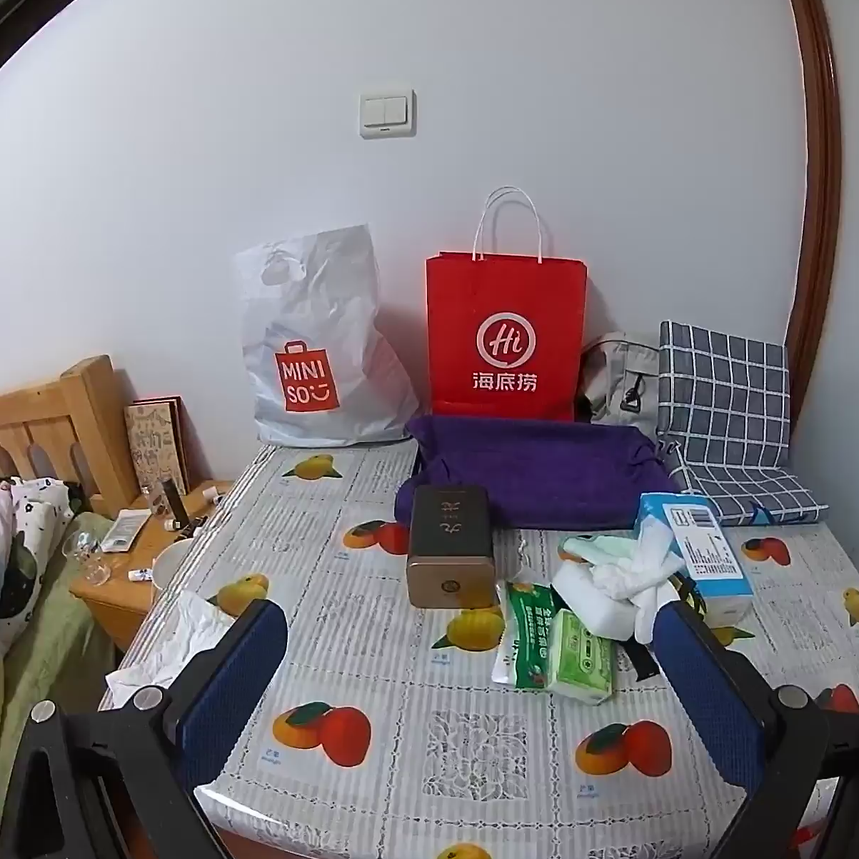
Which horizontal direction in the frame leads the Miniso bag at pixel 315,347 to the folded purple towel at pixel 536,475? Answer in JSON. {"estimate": "right"}
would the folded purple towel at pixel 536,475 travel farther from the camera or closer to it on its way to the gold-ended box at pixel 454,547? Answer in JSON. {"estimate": "closer"}
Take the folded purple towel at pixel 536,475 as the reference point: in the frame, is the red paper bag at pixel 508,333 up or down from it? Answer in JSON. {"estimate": "up"}
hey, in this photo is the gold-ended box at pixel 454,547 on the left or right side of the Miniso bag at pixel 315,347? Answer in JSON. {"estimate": "right"}
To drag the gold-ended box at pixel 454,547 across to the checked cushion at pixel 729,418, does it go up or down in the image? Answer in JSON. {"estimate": "up"}
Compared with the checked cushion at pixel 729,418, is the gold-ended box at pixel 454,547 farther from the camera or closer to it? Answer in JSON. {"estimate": "closer"}
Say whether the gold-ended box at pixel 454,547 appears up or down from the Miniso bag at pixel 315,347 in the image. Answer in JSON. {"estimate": "down"}
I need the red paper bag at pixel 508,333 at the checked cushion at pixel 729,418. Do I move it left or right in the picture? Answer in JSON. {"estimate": "right"}
